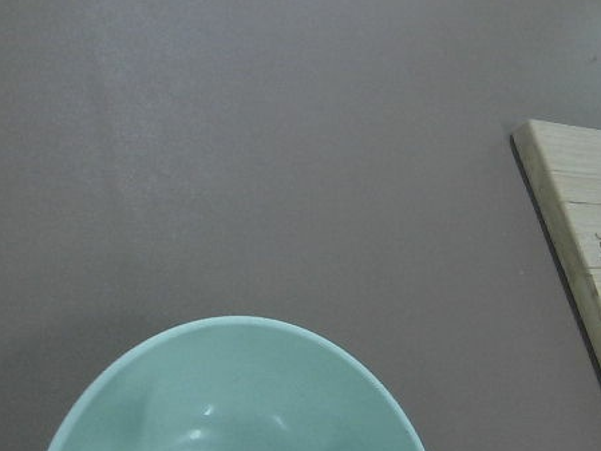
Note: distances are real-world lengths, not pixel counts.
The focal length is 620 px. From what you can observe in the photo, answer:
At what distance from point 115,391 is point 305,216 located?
0.498ft

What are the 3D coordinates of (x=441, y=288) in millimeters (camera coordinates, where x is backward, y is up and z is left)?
(-336, -34, -75)

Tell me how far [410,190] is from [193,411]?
0.628 ft

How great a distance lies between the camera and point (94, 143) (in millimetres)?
276

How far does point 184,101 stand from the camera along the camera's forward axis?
1.021ft

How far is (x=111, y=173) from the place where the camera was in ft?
0.897

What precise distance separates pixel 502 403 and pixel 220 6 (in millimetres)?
263

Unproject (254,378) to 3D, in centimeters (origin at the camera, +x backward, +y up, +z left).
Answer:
(-22.1, -5.5, 1.6)

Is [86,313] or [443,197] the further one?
[443,197]

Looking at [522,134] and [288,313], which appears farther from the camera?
[522,134]

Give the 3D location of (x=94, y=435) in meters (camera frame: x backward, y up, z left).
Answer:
(-0.187, -0.065, 0.064)

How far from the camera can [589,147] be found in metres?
0.440

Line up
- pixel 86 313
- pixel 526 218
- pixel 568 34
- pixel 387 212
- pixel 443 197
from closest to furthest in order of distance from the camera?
1. pixel 86 313
2. pixel 387 212
3. pixel 443 197
4. pixel 526 218
5. pixel 568 34

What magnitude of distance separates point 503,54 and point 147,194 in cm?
31.6

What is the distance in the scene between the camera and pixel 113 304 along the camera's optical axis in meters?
0.246

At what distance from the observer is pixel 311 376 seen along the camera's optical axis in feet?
0.727

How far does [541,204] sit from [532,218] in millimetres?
13

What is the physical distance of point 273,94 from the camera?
343 millimetres

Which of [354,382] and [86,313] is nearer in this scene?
[354,382]

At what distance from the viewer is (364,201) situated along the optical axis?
0.339m

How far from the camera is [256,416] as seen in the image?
0.232m

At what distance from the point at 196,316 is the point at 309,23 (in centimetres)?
20.8

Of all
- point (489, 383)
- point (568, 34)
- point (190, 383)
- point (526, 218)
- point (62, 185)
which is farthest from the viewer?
point (568, 34)
